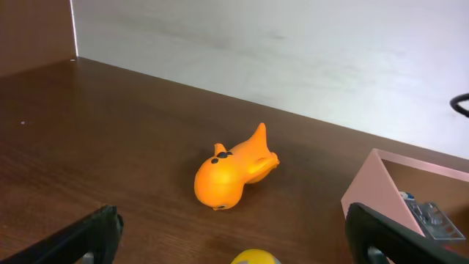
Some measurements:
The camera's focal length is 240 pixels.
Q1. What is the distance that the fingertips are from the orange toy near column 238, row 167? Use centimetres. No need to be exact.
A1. ~20 cm.

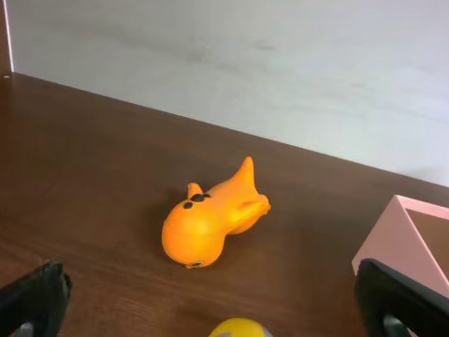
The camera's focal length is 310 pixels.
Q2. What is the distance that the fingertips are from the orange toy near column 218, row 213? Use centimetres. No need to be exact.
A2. ~20 cm.

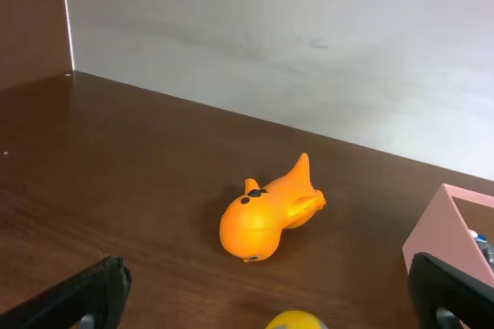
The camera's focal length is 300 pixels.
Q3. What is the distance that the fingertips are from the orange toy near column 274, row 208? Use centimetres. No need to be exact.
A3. ~20 cm.

